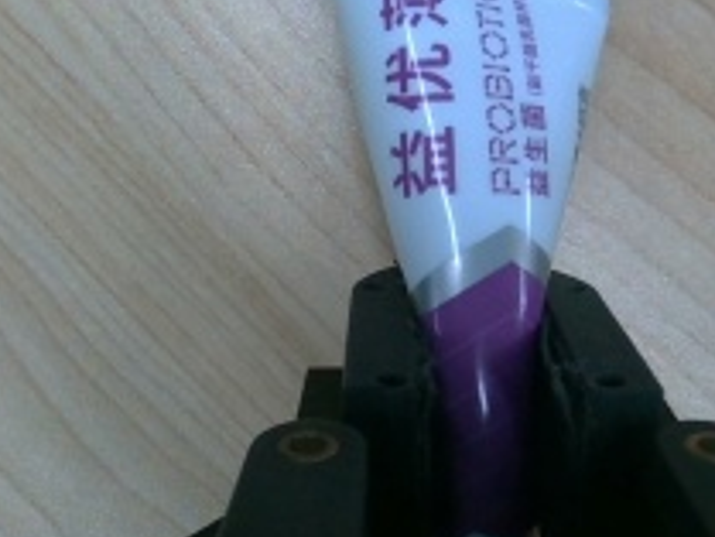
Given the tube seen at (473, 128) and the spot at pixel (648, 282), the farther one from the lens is the spot at pixel (648, 282).
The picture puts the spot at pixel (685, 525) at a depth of 6 cm.
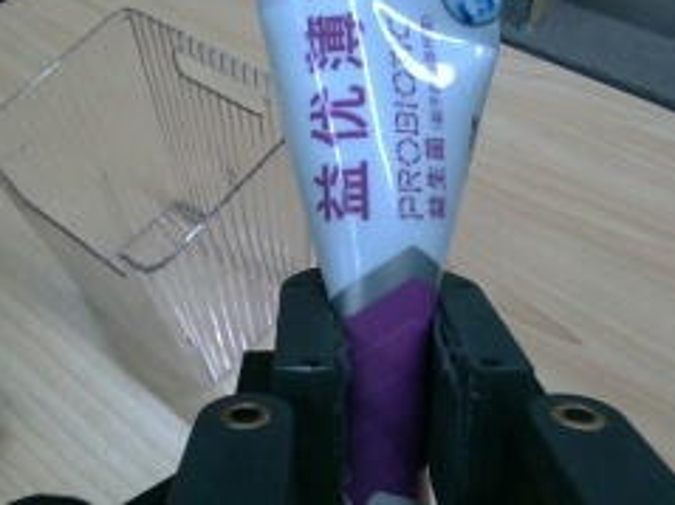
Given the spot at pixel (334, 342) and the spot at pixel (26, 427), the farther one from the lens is the spot at pixel (26, 427).
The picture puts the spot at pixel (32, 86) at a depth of 25 cm.
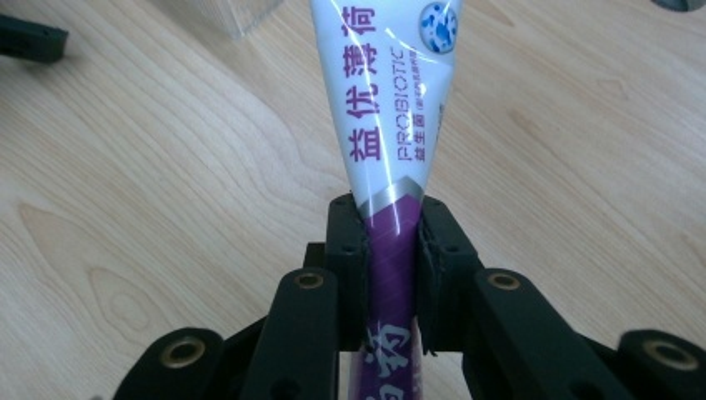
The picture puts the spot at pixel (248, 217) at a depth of 20 cm.
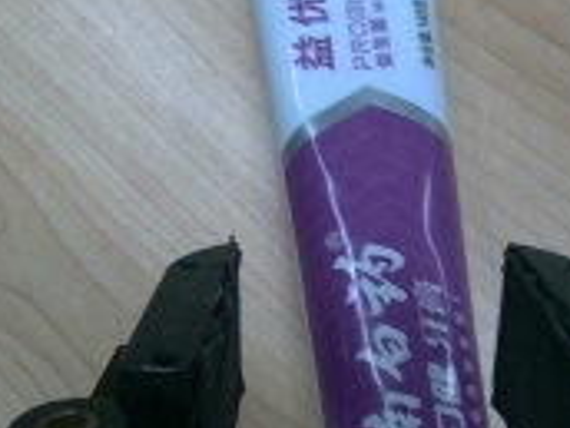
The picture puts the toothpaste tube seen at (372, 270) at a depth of 13 cm.
